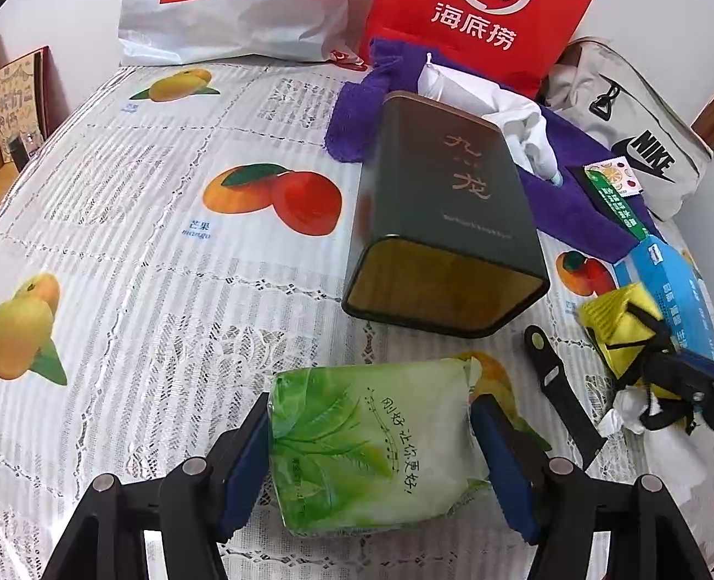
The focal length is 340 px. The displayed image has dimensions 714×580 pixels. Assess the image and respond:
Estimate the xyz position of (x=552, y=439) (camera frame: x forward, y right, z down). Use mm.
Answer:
(149, 107, 81)

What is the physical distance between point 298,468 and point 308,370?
32 mm

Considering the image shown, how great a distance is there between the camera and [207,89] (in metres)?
0.238

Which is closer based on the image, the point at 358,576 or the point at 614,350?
the point at 358,576

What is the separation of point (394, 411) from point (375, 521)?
37 millimetres

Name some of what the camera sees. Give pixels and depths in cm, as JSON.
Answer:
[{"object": "green tissue pack", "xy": [372, 441], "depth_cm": 9.7}, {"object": "dark tin", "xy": [438, 217], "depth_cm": 12.0}]

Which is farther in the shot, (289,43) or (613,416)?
(289,43)

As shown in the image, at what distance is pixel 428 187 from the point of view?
0.127m

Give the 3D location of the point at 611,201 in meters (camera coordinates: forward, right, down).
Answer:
(0.290, 0.282, -0.106)

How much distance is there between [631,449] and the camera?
0.154m

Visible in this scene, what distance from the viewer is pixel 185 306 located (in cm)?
14.3

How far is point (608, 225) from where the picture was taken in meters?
0.217

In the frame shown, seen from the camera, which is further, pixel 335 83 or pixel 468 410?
pixel 335 83

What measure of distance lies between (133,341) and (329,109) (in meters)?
0.227

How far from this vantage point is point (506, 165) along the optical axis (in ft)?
0.513

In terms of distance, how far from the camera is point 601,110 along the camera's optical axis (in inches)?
12.35

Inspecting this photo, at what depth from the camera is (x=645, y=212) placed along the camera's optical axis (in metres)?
0.281

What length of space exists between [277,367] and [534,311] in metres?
0.158
